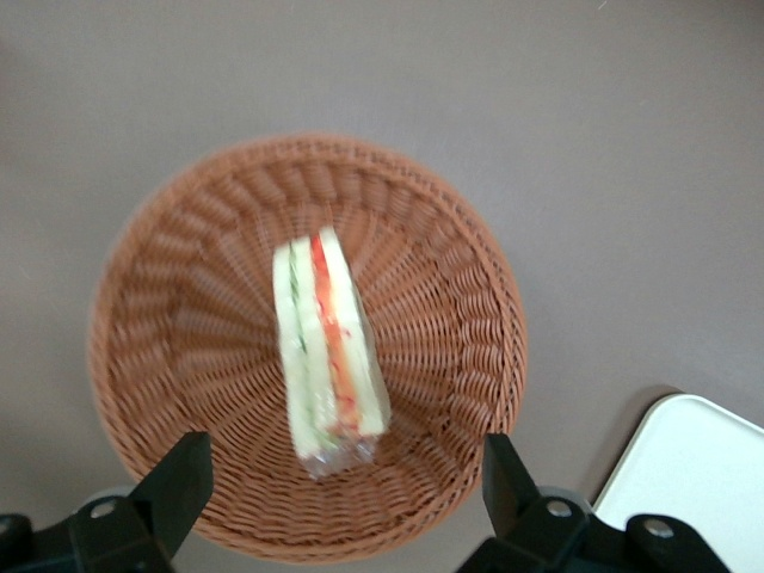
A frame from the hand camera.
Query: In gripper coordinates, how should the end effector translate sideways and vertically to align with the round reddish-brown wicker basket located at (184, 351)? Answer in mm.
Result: 139 to the left; 23 down
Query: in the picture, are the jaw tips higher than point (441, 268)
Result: no
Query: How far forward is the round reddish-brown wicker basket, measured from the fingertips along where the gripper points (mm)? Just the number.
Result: 186
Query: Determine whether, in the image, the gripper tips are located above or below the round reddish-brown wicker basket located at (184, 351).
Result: below
